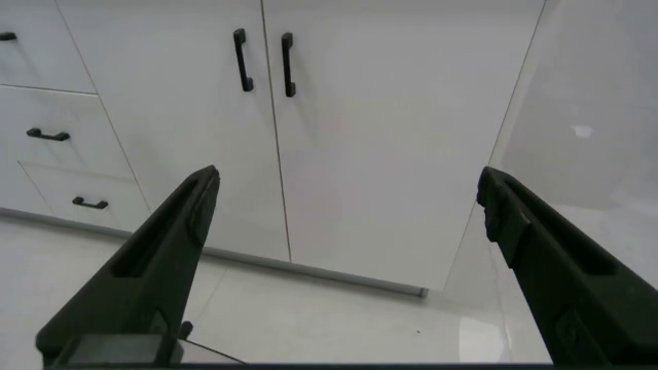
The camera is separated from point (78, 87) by 705 mm.
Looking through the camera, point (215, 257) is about 1036 mm away.
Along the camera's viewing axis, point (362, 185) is 668 mm out.
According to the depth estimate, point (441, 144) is 570 mm from the camera.
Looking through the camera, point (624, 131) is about 1059 mm away.
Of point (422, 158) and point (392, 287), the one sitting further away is point (392, 287).
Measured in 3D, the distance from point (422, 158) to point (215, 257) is 728 mm.
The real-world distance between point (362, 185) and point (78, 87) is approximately 630 mm.
